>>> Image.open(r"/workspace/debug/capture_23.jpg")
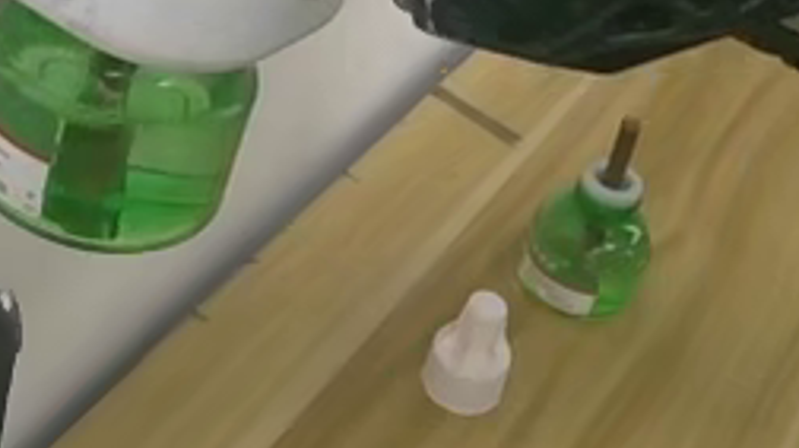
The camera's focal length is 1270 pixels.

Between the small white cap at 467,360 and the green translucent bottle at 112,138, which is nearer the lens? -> The green translucent bottle
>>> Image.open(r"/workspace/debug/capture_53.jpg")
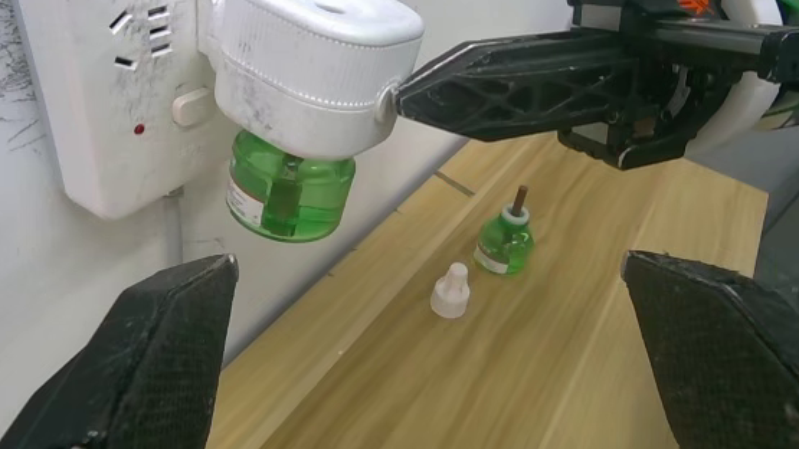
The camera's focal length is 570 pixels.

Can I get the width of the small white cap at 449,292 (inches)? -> Around 1.0 inches
